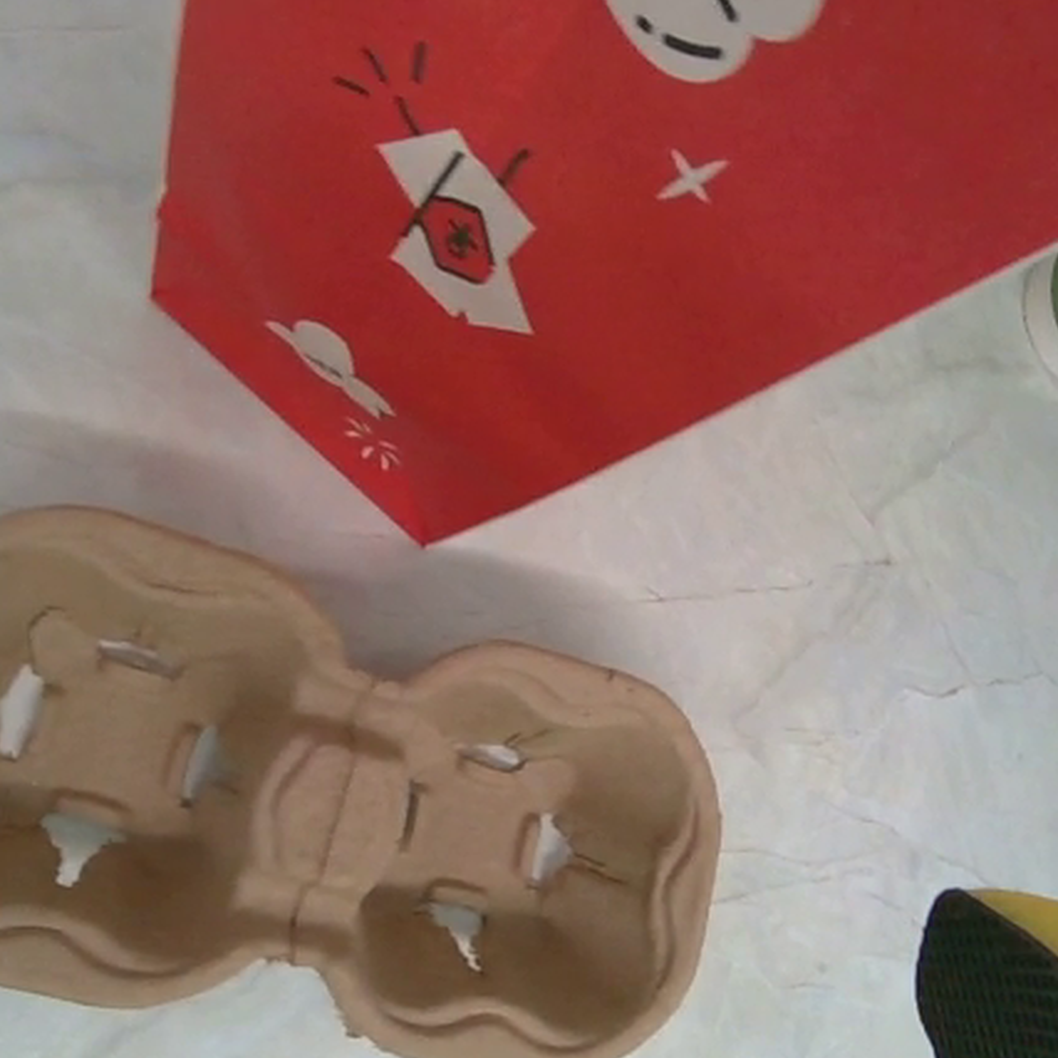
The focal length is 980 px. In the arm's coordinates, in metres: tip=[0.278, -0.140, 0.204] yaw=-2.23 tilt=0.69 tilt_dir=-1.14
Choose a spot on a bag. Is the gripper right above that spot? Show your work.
Bag: pixel (501, 224)
Spot straight below the gripper: (208, 800)
Gap right in the image ≈ 0.025 m
Gap up in the image ≈ 0.097 m
Image right, in the arm's axes = (cos(yaw), sin(yaw)) = (cos(-2.23), sin(-2.23)) = (-0.612, -0.790)
Image up, in the arm's axes = (-sin(yaw), cos(yaw)) = (0.790, -0.612)
Move = gap right * image right + gap up * image up = 0.025 * (-0.612, -0.790) + 0.097 * (0.790, -0.612) = (0.061, -0.079) m
New position = tip + move = (0.278, -0.140) + (0.061, -0.079) = (0.339, -0.219) m
Distance to move = sqrt(0.061^2 + (-0.079)^2) = 0.100 m
Lined up (within 0.02 m)? 0.100 >= 0.02, so no
